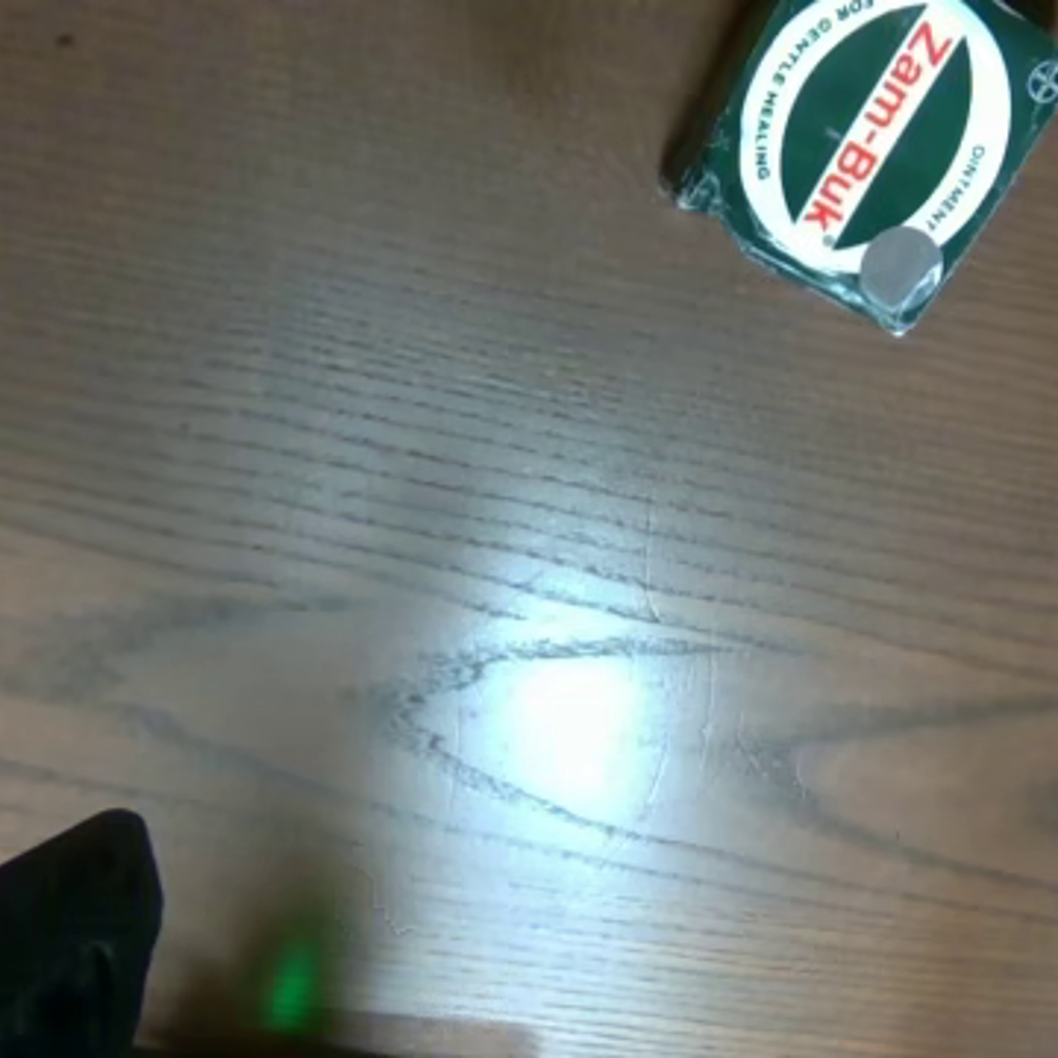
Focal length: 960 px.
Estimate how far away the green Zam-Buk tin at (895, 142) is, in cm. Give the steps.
Real size ≈ 5.9 cm
Edge pixels: (751, 50), (994, 205)
Apparent size = sqrt((994 - 751)^2 + (205 - 50)^2) = 288 px
Depth = focal length * real size / apparent size = 960 * 5.9 / 288 = 19.7 cm
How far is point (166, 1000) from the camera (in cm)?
33.0
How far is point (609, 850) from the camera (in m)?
0.304
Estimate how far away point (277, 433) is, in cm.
24.1
